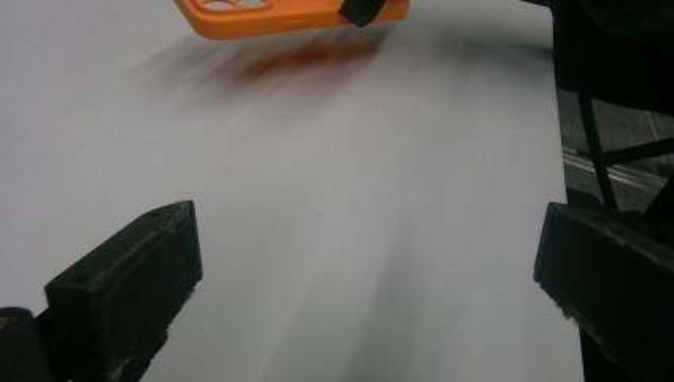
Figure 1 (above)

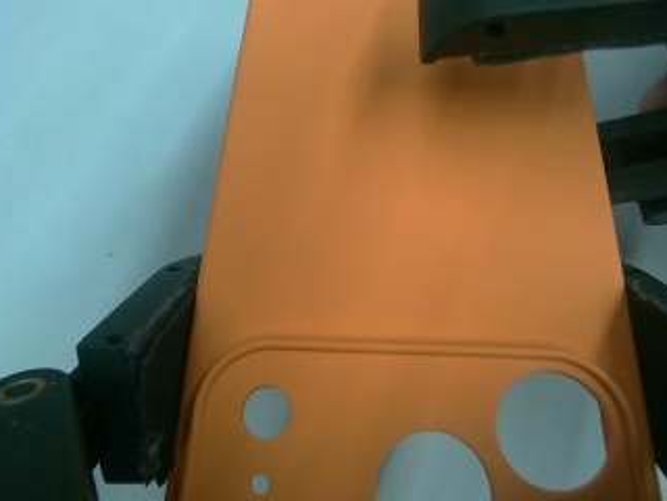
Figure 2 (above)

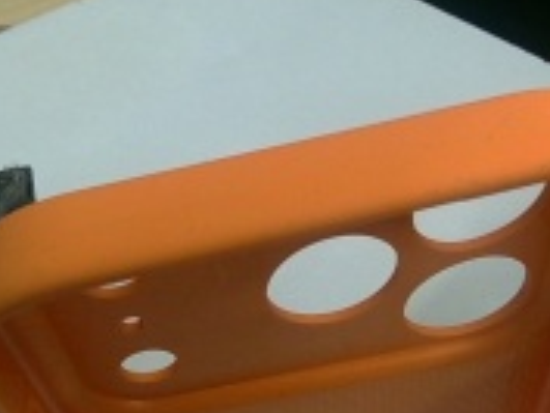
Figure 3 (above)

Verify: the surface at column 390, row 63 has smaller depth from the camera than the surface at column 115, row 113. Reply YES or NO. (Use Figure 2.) YES
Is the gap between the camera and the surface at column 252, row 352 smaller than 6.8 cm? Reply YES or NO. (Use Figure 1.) NO
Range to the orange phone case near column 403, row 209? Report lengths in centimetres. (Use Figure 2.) It's 7.6 cm away.
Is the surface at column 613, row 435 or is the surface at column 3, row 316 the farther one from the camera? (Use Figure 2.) The surface at column 3, row 316, it's more distant.
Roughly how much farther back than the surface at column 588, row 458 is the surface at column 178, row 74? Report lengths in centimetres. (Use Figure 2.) Depth difference is 3.9 cm.
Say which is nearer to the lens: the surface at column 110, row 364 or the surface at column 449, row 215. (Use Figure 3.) The surface at column 110, row 364 is nearer.
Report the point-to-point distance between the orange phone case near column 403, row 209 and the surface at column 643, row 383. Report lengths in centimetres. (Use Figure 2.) approx 4.5 cm
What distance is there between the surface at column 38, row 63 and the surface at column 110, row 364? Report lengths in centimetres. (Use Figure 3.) About 31.2 cm.
